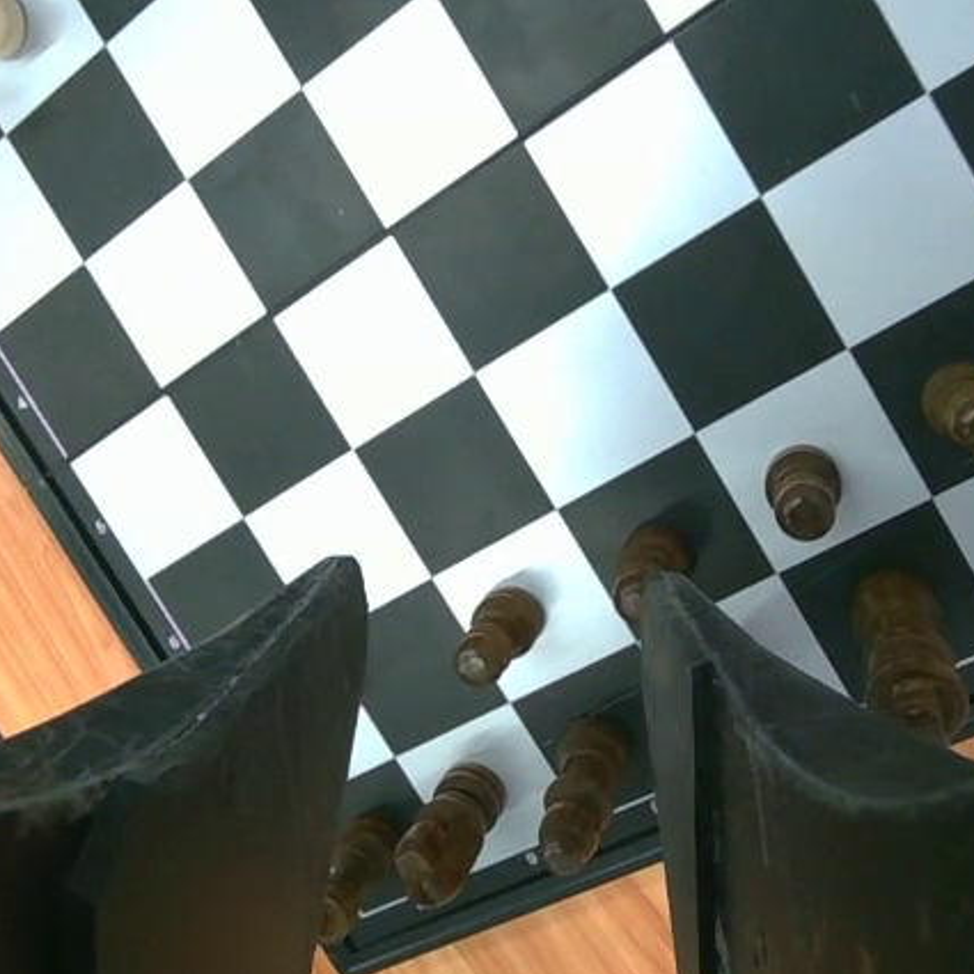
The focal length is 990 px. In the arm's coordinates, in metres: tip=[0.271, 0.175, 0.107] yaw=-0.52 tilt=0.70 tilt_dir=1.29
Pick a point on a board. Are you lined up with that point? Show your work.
Board: at (429, 228)
Where the gripper would land if lowered vertically: (580, 486)
Gap right in the picture ≈ -0.034 m
Gap up in the picture ≈ 0.057 m
Picture right, in the arm's axes = (cos(yaw), sin(yaw)) = (cos(-0.52), sin(-0.52)) = (0.868, -0.497)
Picture up, in the arm's axes = (-sin(yaw), cos(yaw)) = (0.497, 0.868)
Move = gap right · picture right + gap up · picture up = -0.034 · (0.868, -0.497) + 0.057 · (0.497, 0.868) = (-0.001, 0.066) m
New position = tip + move = (0.271, 0.175) + (-0.001, 0.066) = (0.270, 0.241) m
Length of the move = √((-0.001)² + 0.066²) = 0.066 m
Lined up (within 0.02 m)? 0.066 ≥ 0.02, so no
